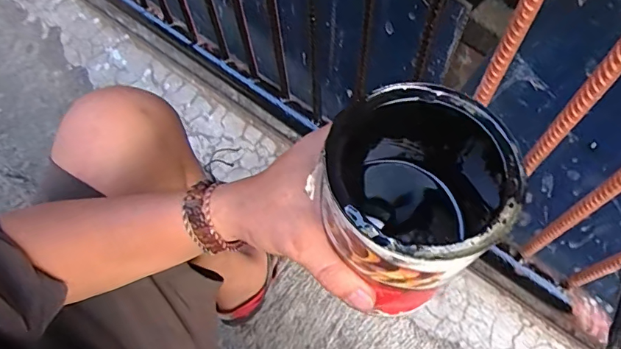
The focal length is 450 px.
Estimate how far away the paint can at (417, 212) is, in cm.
27.8
